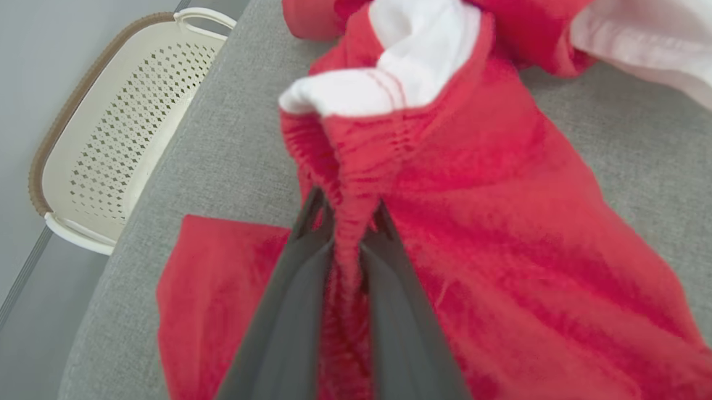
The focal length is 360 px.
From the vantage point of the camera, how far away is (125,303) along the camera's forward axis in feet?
0.503

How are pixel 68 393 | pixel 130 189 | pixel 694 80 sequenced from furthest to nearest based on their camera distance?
pixel 130 189 → pixel 68 393 → pixel 694 80

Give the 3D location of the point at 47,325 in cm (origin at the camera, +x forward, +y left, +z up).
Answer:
(44.9, 41.3, -17.1)

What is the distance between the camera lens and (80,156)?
16.53 inches

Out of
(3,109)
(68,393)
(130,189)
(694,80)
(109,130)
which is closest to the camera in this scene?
(694,80)

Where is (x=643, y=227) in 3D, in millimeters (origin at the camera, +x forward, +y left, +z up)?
(146, -114, -11)

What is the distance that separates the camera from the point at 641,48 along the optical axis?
12.8cm

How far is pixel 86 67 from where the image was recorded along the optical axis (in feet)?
1.329

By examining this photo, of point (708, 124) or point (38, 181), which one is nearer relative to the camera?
point (708, 124)

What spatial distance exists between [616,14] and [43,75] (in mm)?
511

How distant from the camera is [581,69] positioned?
15.9cm

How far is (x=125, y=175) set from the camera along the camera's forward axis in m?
0.480

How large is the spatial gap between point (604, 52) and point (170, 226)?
19.8cm

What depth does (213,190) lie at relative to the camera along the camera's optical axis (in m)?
0.162

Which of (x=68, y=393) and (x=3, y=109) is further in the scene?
(x=3, y=109)

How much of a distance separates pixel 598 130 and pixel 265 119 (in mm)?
150

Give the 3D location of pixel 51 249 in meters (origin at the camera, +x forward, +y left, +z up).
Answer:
(0.474, 0.435, -0.073)

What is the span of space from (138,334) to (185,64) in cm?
44.8

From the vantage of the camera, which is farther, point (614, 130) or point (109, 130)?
point (109, 130)

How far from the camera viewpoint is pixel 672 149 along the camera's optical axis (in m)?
0.154

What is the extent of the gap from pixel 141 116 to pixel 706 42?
0.559 metres

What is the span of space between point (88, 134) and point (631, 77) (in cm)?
53.4

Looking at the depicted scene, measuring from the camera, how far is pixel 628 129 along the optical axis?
156 millimetres
